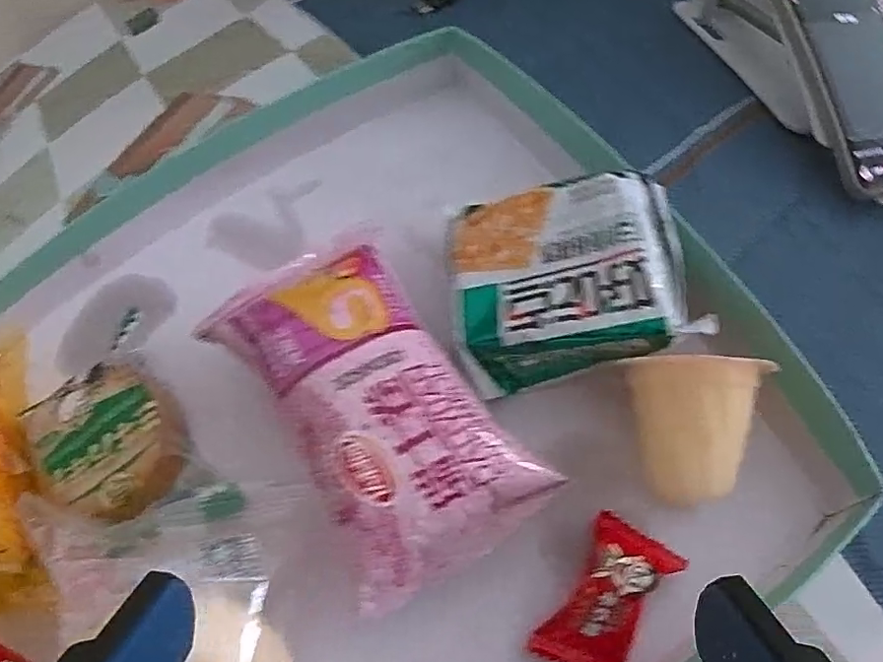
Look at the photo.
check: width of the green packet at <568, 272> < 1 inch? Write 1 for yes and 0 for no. 0
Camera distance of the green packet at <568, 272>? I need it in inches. I'd estimate 6.3 inches.
